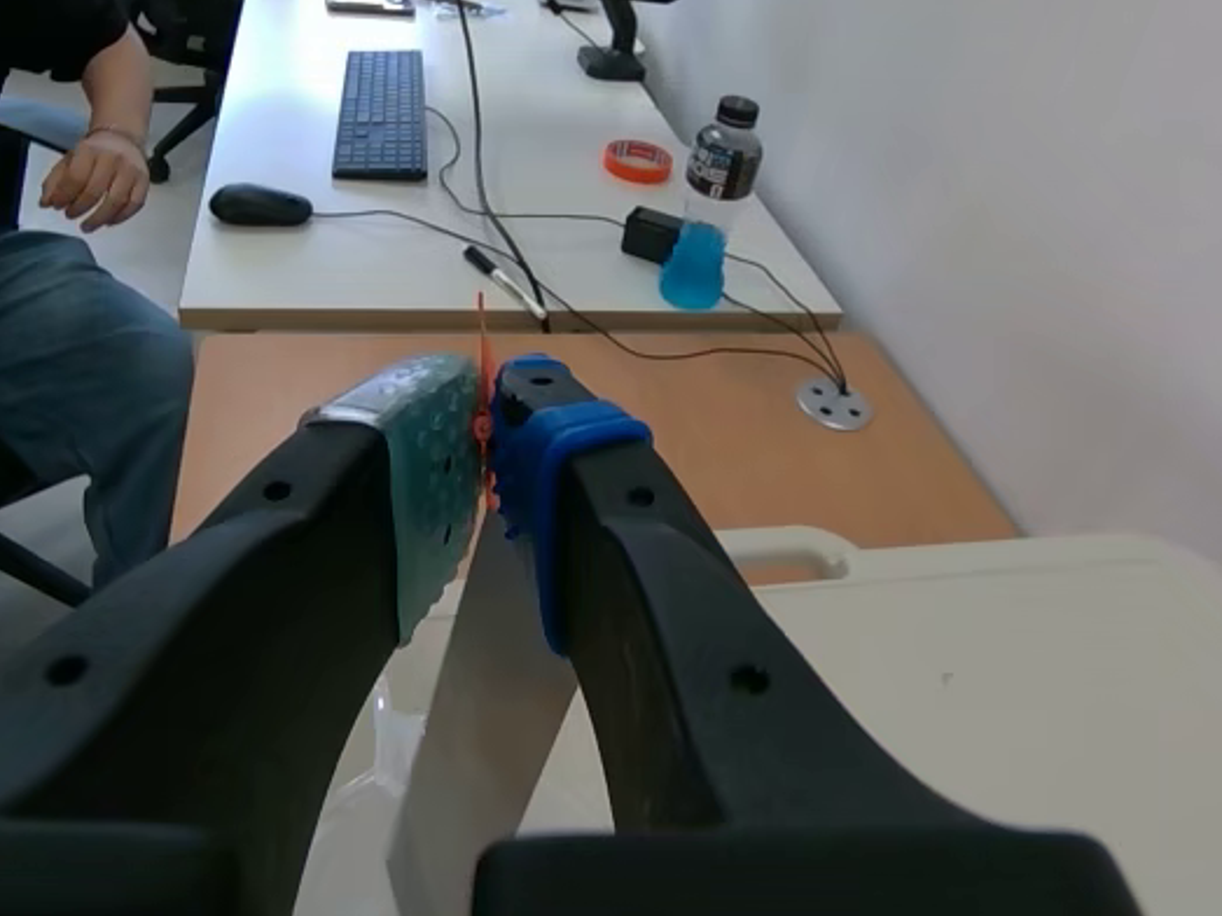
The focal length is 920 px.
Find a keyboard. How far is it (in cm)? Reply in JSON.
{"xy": [379, 108], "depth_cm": 123.3}
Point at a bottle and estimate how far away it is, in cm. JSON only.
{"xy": [723, 153], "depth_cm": 87.3}
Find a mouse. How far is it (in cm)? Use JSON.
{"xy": [260, 202], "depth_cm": 97.8}
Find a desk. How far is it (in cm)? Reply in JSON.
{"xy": [330, 269], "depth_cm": 94.1}
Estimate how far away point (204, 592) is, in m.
0.072
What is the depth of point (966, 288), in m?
0.868
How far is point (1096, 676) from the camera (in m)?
0.404
